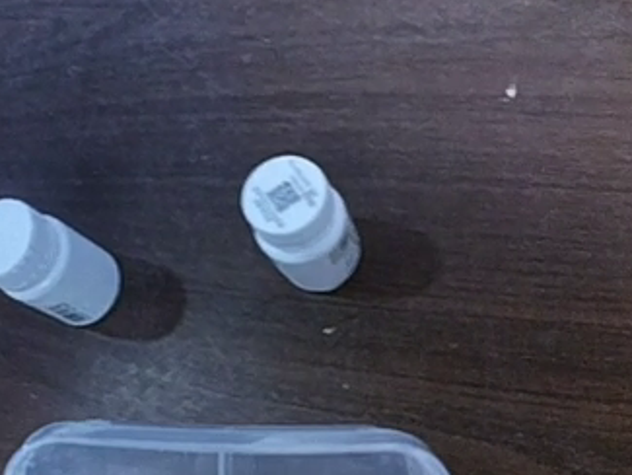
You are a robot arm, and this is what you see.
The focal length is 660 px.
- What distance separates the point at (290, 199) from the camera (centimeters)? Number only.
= 19
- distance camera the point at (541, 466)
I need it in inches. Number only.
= 8
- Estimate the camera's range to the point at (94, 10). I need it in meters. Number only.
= 0.32
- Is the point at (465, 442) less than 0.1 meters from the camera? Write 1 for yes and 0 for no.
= 0
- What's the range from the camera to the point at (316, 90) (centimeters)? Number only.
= 26
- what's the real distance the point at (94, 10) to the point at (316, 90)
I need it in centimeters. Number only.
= 14
